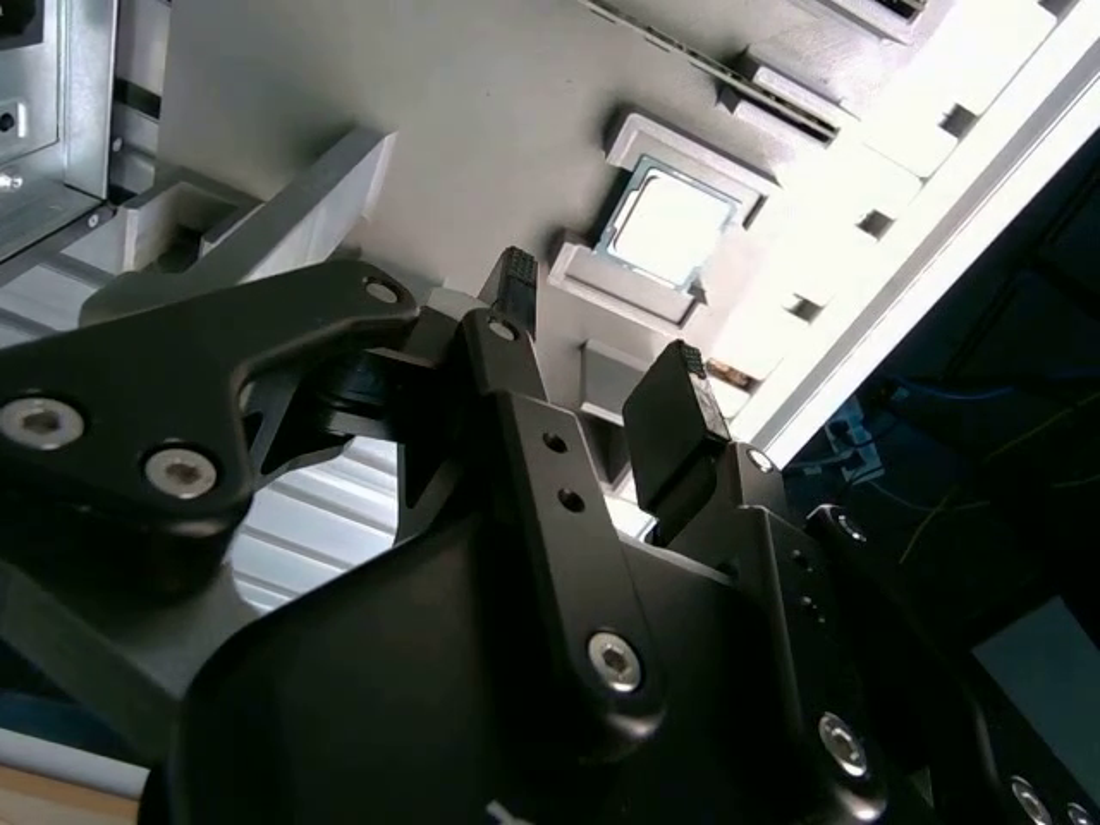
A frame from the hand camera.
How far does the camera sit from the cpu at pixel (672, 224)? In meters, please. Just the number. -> 0.232
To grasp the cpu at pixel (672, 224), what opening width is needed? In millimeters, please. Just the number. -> 37
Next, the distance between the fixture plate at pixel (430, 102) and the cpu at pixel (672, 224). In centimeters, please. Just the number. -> 9.1
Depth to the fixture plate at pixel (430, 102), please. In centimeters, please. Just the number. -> 22.5
